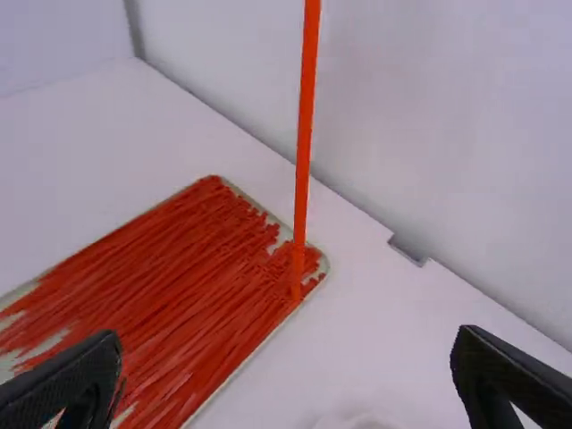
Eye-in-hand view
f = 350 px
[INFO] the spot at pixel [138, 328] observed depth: 41.0 centimeters.
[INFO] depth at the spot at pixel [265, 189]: 59.8 centimeters.
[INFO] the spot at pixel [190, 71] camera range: 74.8 centimeters.
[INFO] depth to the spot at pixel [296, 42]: 54.2 centimeters.
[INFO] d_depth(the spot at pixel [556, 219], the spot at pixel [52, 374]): 35.8 centimeters.
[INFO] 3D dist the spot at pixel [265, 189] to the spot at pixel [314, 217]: 9.6 centimeters.
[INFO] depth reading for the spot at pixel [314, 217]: 57.6 centimeters.
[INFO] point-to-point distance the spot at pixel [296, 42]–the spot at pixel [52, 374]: 56.6 centimeters.
